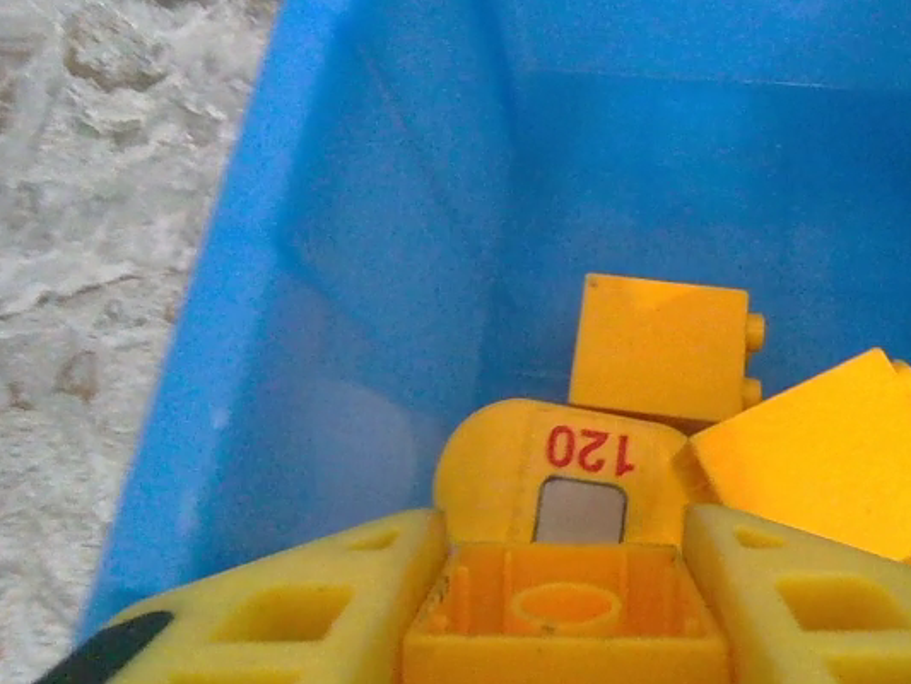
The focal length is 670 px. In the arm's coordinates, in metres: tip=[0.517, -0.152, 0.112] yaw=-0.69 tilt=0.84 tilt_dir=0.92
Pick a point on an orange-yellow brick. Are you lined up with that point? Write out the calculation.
Orange-yellow brick: at (841, 460)
Going straight down, the gripper lands at: (561, 544)
Gap right in the picture ≈ 0.047 m
Gap up in the picture ≈ 0.014 m
Picture right, in the arm's axes = (cos(yaw), sin(yaw)) = (cos(-0.69), sin(-0.69)) = (0.771, -0.637)
Picture up, in the arm's axes = (-sin(yaw), cos(yaw)) = (0.637, 0.771)
Move = gap right × picture right + gap up × picture up = 0.047 × (0.771, -0.637) + 0.014 × (0.637, 0.771) = (0.045, -0.019) m
Goal = tip + move = (0.517, -0.152) + (0.045, -0.019) = (0.562, -0.171) m
Length of the move = √(0.045² + (-0.019)²) = 0.049 m
Lined up (within 0.02 m)? 0.049 ≥ 0.02, so no
